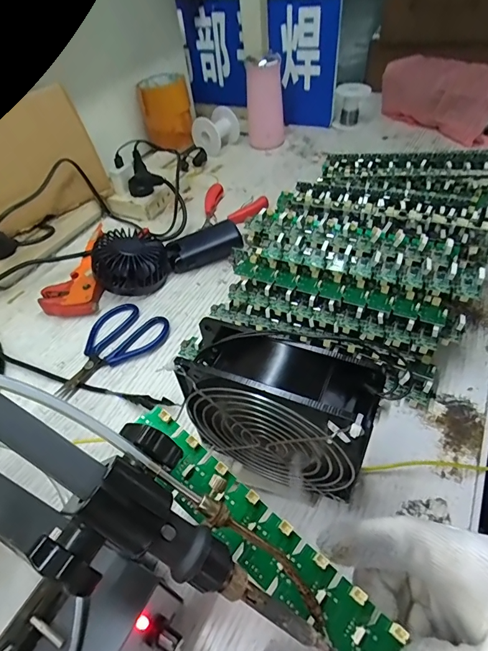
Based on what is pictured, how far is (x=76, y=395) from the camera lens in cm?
37.7

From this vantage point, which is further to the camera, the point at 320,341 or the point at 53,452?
the point at 320,341

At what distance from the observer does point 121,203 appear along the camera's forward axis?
57.7 cm

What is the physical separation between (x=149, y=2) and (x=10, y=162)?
1.210ft

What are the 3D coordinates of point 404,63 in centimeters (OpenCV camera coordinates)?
(25.8, -42.0, 63.1)

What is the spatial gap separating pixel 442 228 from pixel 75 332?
0.393 meters

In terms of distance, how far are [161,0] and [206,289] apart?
1.743 ft

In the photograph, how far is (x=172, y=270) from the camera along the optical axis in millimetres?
481

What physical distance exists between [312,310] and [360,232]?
92mm

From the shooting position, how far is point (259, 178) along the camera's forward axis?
0.631 m

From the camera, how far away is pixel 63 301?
1.454 feet

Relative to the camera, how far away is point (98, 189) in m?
0.566

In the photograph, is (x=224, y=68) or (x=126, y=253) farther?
(x=224, y=68)

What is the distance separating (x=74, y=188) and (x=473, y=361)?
0.531 metres

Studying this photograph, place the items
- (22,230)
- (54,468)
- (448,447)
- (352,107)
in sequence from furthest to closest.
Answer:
1. (352,107)
2. (22,230)
3. (448,447)
4. (54,468)

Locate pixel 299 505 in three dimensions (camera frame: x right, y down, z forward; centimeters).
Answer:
(4.2, 13.4, 29.3)

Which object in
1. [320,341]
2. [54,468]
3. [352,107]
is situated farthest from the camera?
[352,107]

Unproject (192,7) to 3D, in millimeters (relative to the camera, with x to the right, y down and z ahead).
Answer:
(-91, -559, 690)

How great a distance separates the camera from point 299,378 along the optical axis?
0.234 m

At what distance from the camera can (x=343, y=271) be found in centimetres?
37.1

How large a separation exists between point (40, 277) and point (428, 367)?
465mm

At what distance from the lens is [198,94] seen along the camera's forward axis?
795 mm

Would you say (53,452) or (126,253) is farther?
(126,253)
